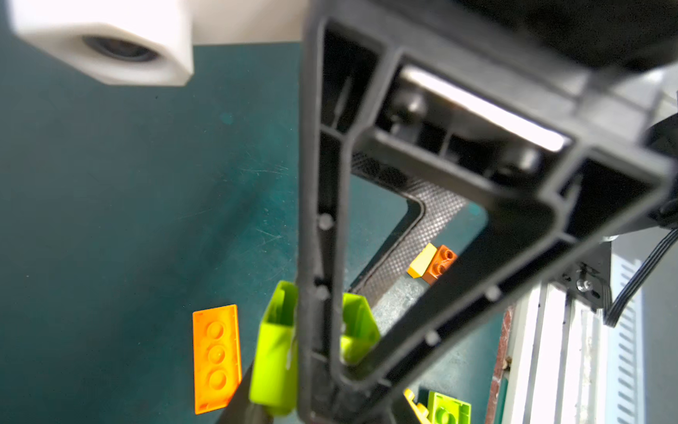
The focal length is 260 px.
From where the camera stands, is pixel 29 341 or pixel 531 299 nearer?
pixel 29 341

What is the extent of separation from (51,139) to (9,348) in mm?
158

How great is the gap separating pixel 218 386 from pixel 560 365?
312 mm

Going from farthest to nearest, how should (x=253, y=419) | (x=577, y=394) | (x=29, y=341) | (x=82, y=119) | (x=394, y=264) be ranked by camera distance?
1. (x=577, y=394)
2. (x=82, y=119)
3. (x=29, y=341)
4. (x=394, y=264)
5. (x=253, y=419)

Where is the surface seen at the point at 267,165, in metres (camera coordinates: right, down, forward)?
(-0.071, -0.043, 0.255)

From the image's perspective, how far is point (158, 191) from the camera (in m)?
0.221

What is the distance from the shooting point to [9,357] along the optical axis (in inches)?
6.41

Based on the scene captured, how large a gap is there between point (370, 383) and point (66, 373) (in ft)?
0.766

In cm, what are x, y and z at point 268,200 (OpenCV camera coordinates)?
(-6.7, -1.0, 24.4)

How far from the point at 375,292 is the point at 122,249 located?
0.713 feet

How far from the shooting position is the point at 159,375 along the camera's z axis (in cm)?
18.2

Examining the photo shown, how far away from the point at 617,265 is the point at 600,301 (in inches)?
2.37

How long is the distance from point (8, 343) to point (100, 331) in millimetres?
55

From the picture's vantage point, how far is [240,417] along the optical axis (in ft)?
0.200

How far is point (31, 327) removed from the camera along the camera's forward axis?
17.1 cm

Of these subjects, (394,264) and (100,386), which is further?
(100,386)

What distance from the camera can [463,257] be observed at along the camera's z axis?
2.47 inches

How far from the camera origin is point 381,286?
9.1cm

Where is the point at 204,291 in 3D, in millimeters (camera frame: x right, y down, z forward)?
(-110, 60, 207)

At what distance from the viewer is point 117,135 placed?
22.7 centimetres

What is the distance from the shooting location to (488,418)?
0.236 meters

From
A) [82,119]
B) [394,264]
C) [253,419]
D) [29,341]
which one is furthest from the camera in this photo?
[82,119]
